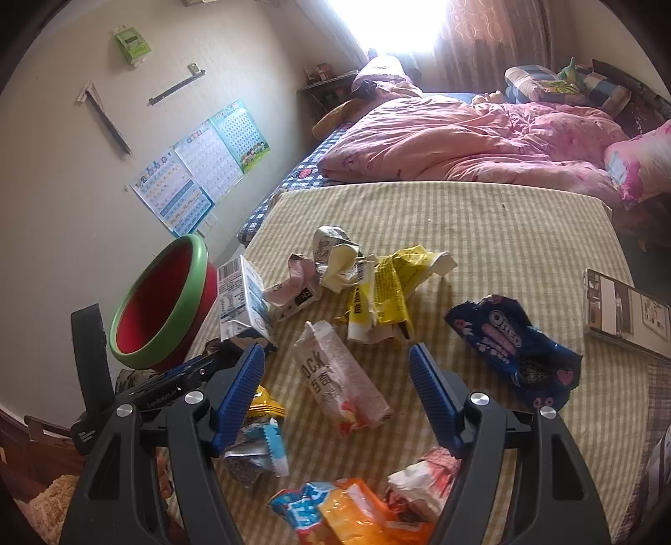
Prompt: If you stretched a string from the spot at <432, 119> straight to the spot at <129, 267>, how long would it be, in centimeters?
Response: 179.1cm or so.

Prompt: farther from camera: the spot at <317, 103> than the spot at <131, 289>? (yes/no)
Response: Yes.

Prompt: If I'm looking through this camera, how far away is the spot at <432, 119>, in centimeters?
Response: Depth: 85.4cm.

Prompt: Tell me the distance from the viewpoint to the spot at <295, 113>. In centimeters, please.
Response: It's 219.3cm away.

